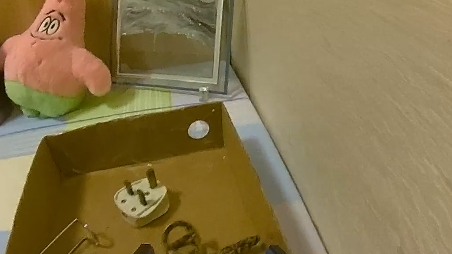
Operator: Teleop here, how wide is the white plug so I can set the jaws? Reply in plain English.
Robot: Something like 0.050 metres.
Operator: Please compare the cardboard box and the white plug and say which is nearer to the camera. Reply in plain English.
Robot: I'd say the white plug.
